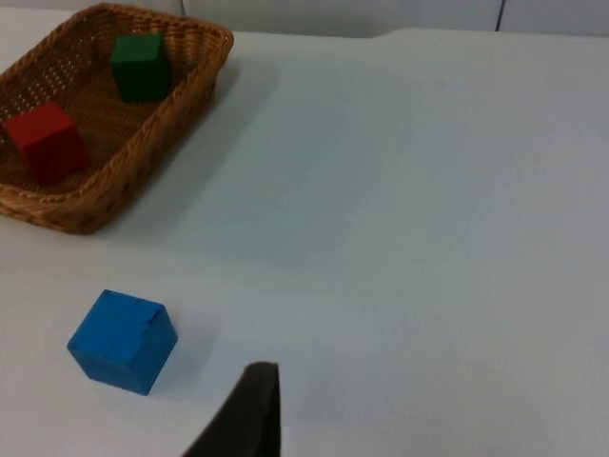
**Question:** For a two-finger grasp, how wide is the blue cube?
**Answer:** ~6.7cm

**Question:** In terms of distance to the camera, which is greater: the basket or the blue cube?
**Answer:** the basket

